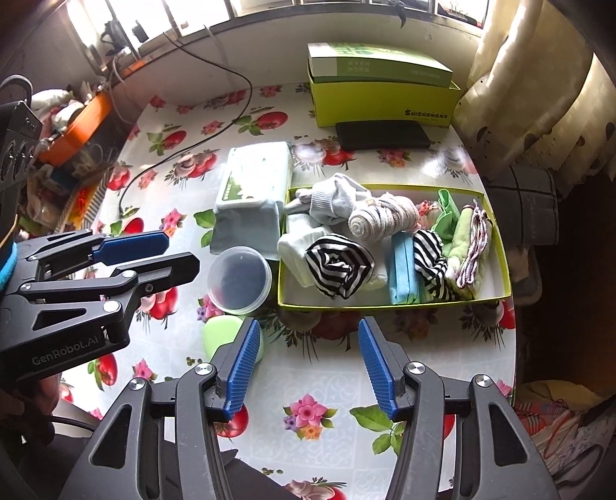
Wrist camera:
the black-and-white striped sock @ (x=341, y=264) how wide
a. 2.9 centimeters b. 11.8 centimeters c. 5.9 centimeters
c. 5.9 centimeters

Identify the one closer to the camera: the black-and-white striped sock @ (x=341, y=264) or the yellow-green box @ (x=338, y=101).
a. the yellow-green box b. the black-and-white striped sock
b. the black-and-white striped sock

